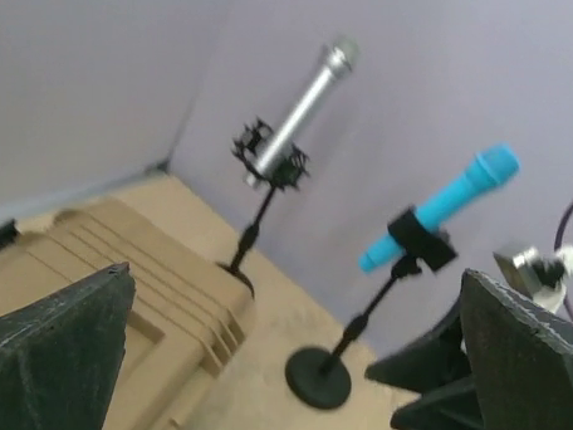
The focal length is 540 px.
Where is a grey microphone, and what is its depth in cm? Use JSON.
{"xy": [338, 59], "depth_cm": 69.3}
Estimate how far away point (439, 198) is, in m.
0.66
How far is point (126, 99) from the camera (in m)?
0.89
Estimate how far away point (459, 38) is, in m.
0.79
